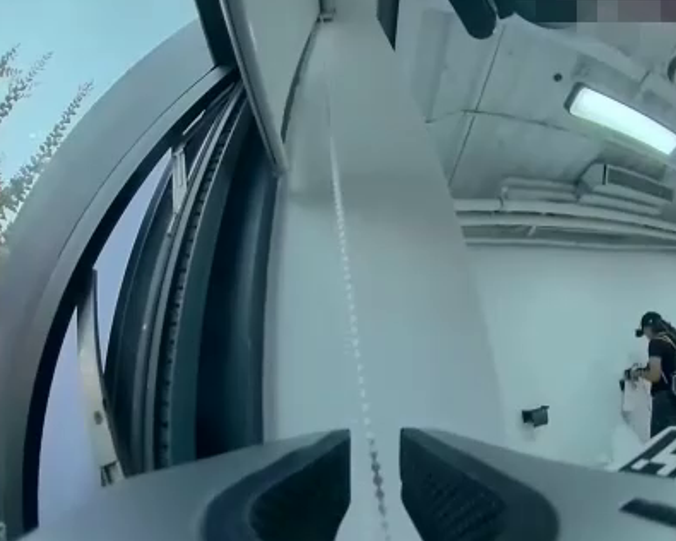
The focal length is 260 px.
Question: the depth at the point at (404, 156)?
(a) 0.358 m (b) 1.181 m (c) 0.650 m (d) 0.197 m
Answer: a

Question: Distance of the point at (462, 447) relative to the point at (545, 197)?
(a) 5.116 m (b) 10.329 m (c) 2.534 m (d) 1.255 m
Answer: c

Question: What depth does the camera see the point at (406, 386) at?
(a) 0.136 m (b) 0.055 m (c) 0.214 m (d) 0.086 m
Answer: c

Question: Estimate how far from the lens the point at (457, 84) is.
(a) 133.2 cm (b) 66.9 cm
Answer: a

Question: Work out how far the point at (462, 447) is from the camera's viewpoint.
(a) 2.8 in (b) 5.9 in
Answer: a

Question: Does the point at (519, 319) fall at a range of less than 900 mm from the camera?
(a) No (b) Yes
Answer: a

